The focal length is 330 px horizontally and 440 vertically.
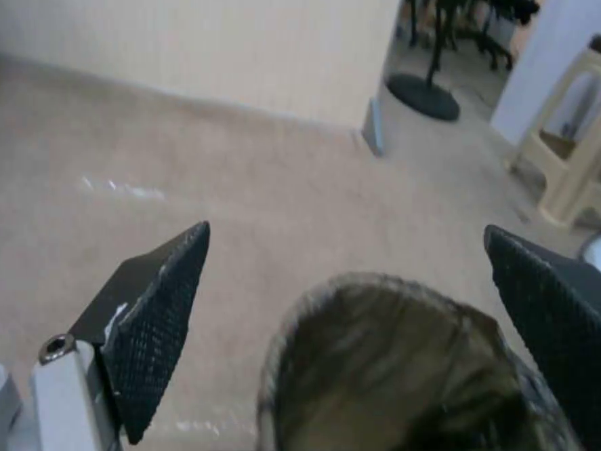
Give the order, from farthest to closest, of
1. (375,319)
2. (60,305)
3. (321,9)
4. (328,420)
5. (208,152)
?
(321,9)
(208,152)
(60,305)
(328,420)
(375,319)

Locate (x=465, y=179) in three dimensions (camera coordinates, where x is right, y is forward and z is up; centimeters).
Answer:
(60.6, 120.4, 12.7)

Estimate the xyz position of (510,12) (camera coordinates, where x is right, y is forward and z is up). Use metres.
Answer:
(1.692, 2.632, 1.286)

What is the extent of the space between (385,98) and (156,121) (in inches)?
40.20

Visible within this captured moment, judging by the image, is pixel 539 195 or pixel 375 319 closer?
pixel 375 319

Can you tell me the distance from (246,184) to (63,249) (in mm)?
395

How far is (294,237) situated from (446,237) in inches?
17.79

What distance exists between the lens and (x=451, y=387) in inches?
13.24

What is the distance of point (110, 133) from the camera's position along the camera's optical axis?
82.5 centimetres

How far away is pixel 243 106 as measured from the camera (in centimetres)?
110.0

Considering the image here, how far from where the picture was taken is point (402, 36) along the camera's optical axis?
2.508m

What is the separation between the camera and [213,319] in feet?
1.867

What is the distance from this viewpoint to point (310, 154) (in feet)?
3.337

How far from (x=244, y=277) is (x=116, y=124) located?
498 millimetres

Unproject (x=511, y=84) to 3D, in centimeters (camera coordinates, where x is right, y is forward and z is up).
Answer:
(103.8, 160.1, 51.9)

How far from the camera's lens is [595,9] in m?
1.288

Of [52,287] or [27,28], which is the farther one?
[27,28]

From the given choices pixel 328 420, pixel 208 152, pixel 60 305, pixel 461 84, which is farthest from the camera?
pixel 461 84

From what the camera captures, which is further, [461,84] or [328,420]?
[461,84]

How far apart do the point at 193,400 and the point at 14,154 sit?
0.574 meters

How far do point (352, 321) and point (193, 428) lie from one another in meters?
0.264

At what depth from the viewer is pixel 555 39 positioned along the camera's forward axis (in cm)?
139.7

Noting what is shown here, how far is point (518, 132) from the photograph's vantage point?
1.561m
